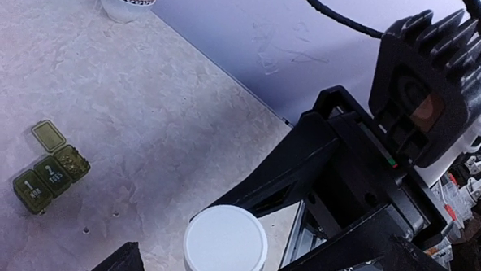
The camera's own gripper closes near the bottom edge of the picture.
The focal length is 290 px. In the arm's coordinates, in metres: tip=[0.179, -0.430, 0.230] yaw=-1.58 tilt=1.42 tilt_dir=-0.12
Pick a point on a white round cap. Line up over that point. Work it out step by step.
White round cap: at (224, 238)
Spot straight below the gripper: (258, 262)
Offset right in the image ≈ -0.013 m
Offset up in the image ≈ 0.007 m
Image right, in the arm's axes = (cos(yaw), sin(yaw)) = (cos(-1.58), sin(-1.58)) = (-0.009, -1.000)
Image up, in the arm's axes = (-sin(yaw), cos(yaw)) = (1.000, -0.009)
Move = offset right × image right + offset up × image up = -0.013 × (-0.009, -1.000) + 0.007 × (1.000, -0.009) = (0.007, 0.013) m
Target = tip + move = (0.179, -0.430) + (0.007, 0.013) = (0.186, -0.417) m
Length of the move = √(0.007² + 0.013²) = 0.015 m
Lined up before the move (within 0.02 m)? 0.015 < 0.02, so yes
